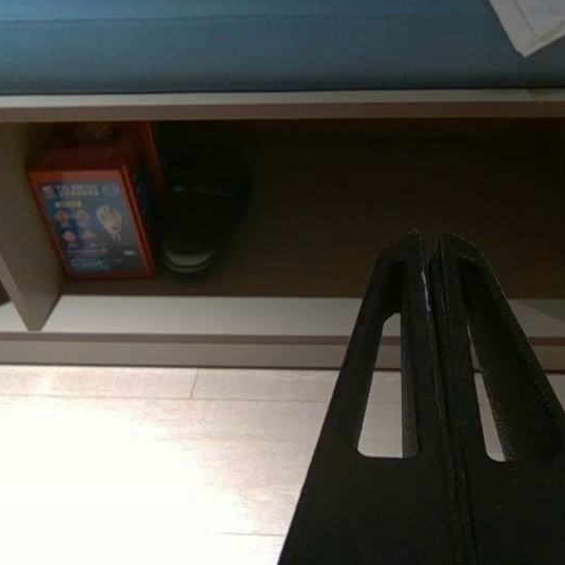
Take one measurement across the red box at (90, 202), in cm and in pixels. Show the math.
True span ≈ 16.0 cm
Opposite edges: (39, 205), (159, 199)
Span in the image = √((159 − 39)² + (205 − 199)²) = 120 px
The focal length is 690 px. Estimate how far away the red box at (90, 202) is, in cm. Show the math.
Distance = focal length × true span ÷ span in the image = 690 × 16.0 ÷ 120 = 92.0 cm
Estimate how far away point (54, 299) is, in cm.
99.9
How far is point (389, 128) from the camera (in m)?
1.259
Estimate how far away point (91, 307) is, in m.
0.993
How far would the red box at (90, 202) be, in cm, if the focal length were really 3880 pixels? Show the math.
Distance = focal length × true span ÷ span in the image = 3880 × 16.0 ÷ 120 = 517.3 cm
